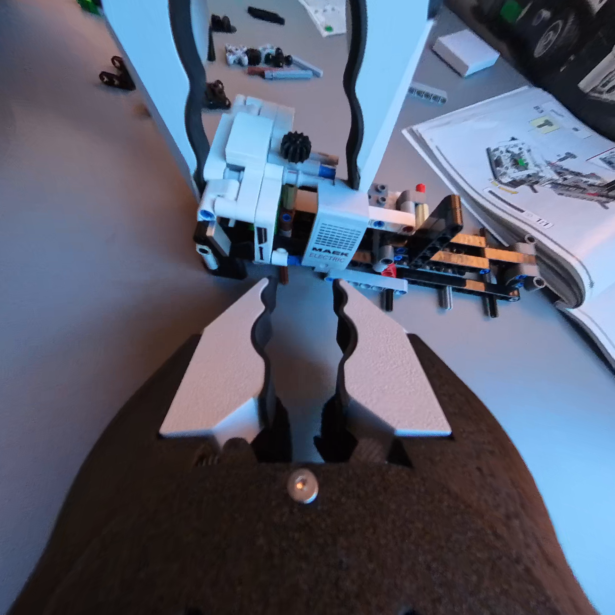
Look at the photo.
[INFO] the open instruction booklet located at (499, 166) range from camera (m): 0.221
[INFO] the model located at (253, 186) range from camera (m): 0.110
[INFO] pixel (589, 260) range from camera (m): 0.169
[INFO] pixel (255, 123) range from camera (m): 0.115
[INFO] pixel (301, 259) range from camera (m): 0.142
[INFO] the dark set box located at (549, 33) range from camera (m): 0.250
